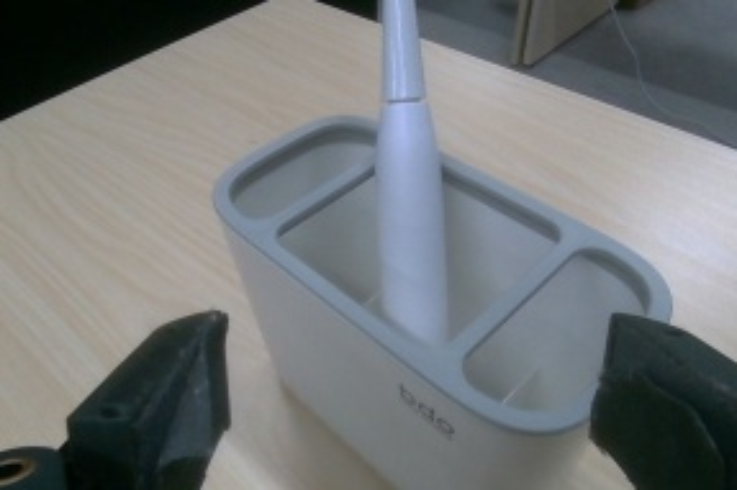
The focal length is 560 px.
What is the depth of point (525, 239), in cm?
19.1
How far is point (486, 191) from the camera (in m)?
0.19
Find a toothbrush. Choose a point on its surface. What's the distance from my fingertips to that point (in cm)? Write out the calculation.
Where the fingertips would meet: pixel (405, 340), depth ≈ 11.2 cm
Toothbrush: pixel (409, 219), depth ≈ 19.5 cm
Forward = object depth - fingertip depth = 19.5 - 11.2 = 8.3 cm
Right of the fingertips ≈ 0.8 cm
Down from the fingertips ≈ -3.7 cm
Distance = √(forward² + right² + down²) = √(8.3² + 0.8² + (-3.7)²) = 9.1 cm
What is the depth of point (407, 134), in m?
0.19
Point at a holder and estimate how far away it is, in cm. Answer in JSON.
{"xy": [371, 386], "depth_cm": 17.8}
